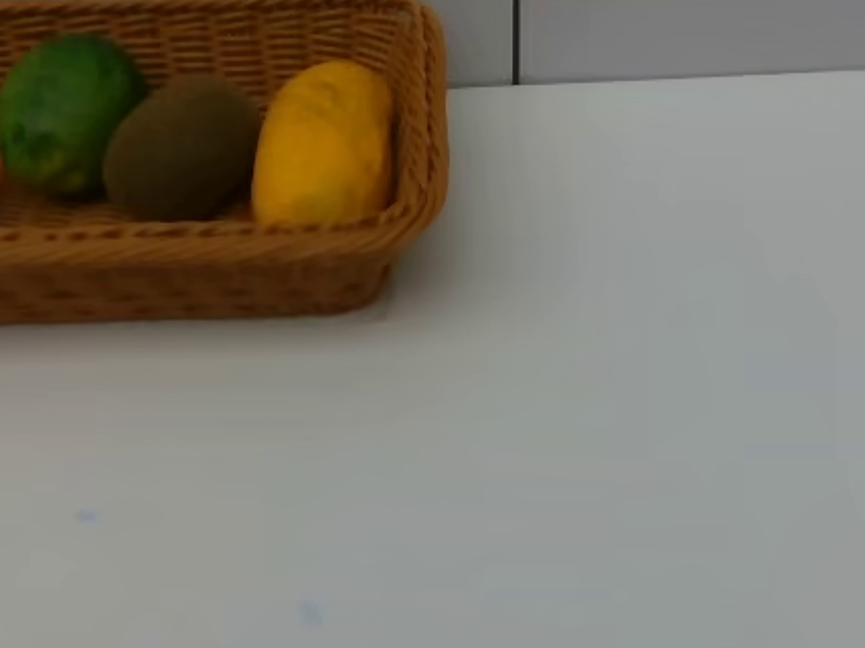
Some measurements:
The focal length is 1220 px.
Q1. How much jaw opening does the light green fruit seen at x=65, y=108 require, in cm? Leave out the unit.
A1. 5

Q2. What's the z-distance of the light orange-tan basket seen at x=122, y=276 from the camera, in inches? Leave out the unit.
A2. 20

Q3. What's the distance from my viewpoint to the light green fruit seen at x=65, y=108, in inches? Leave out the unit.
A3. 21

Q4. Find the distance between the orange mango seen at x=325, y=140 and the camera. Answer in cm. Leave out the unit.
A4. 52

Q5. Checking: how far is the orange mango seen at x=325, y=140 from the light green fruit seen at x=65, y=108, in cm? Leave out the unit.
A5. 12

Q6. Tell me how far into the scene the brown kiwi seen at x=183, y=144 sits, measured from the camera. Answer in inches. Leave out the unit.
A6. 21

